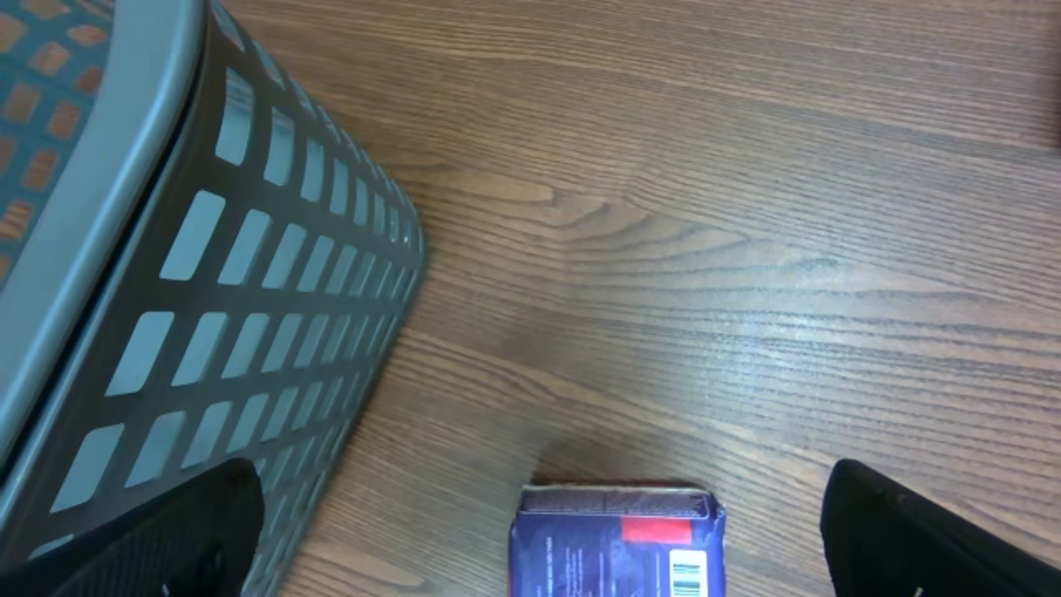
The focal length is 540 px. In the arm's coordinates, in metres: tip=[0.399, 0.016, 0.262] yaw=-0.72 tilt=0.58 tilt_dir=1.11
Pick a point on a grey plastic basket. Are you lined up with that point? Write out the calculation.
Grey plastic basket: pixel (216, 276)
Where the gripper would land: (598, 390)
Error right in the picture: about -0.109 m
Error up in the picture: about 0.047 m
Picture right, in the arm's axes = (cos(yaw), sin(yaw)) = (cos(-0.72), sin(-0.72)) = (0.752, -0.659)
Picture up, in the arm's axes = (-sin(yaw), cos(yaw)) = (0.659, 0.752)
Move = error right * picture right + error up * picture up = -0.109 * (0.752, -0.659) + 0.047 * (0.659, 0.752) = (-0.051, 0.107) m
Target = tip + move = (0.399, 0.016) + (-0.051, 0.107) = (0.348, 0.123) m
Length of the move = sqrt((-0.051)^2 + 0.107^2) = 0.119 m
Lined up (within 0.02 m)? 0.119 >= 0.02, so no
